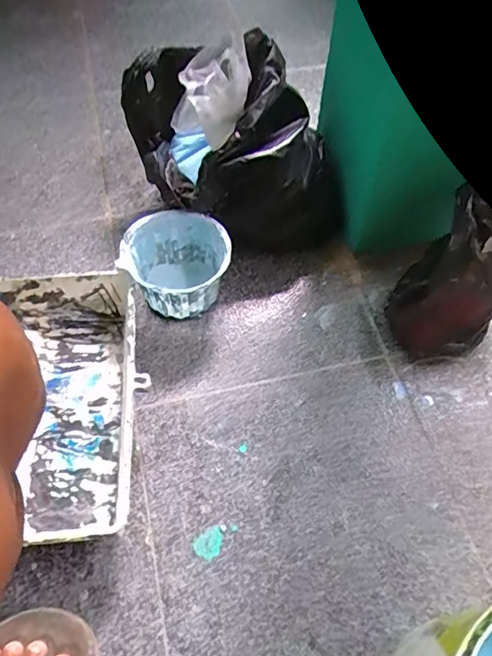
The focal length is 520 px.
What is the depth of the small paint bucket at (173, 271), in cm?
63.3
